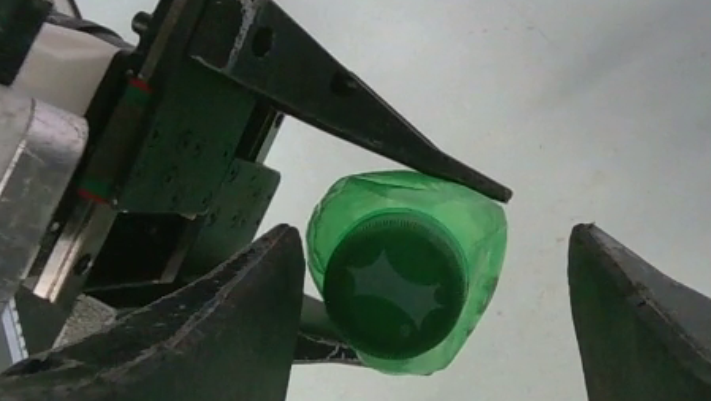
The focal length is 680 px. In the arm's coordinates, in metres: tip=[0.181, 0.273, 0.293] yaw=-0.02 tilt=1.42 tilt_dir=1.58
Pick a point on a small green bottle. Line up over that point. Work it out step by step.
Small green bottle: pixel (404, 236)
Where the gripper would land: (433, 239)
Error right in the image ~ -0.005 m
Error up in the image ~ -0.002 m
Image right, in the arm's axes = (cos(yaw), sin(yaw)) = (cos(-0.02), sin(-0.02)) = (1.000, -0.020)
Image up, in the arm's axes = (-sin(yaw), cos(yaw)) = (0.020, 1.000)
Move = error right * image right + error up * image up = -0.005 * (1.000, -0.020) + (-0.002) * (0.020, 1.000) = (-0.005, -0.002) m
New position = tip + move = (0.181, 0.273) + (-0.005, -0.002) = (0.176, 0.271) m
Length of the move = sqrt((-0.005)**2 + (-0.002)**2) = 0.005 m
Lined up already (within 0.02 m)? 0.005 < 0.02, so yes
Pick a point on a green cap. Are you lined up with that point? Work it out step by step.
Green cap: pixel (395, 279)
Where the gripper would land: (433, 239)
Error right in the image ~ -0.007 m
Error up in the image ~ -0.011 m
Image right, in the arm's axes = (cos(yaw), sin(yaw)) = (cos(-0.02), sin(-0.02)) = (1.000, -0.020)
Image up, in the arm's axes = (-sin(yaw), cos(yaw)) = (0.020, 1.000)
Move = error right * image right + error up * image up = -0.007 * (1.000, -0.020) + (-0.011) * (0.020, 1.000) = (-0.007, -0.011) m
New position = tip + move = (0.181, 0.273) + (-0.007, -0.011) = (0.174, 0.262) m
Length of the move = sqrt((-0.007)**2 + (-0.011)**2) = 0.013 m
Lined up (within 0.02 m)? 0.013 < 0.02, so yes
